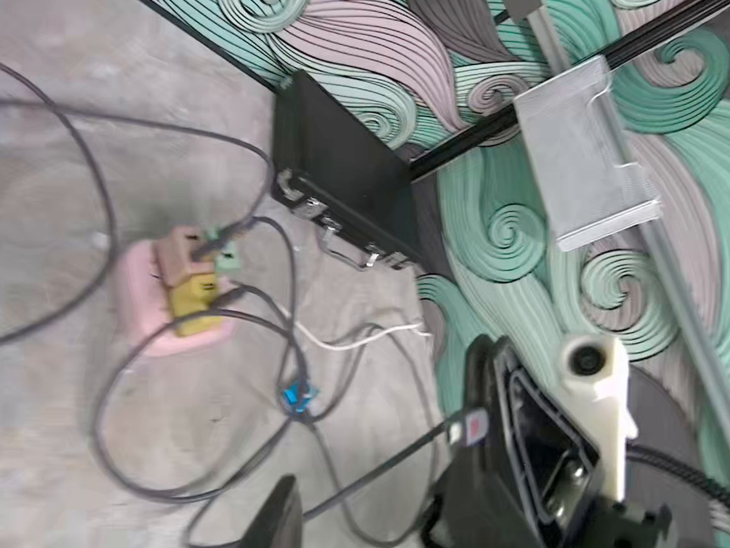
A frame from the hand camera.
> Could you estimate how far the pink power strip at <140, 285> is from the fingertips of the gripper in m?
It's 0.350 meters.
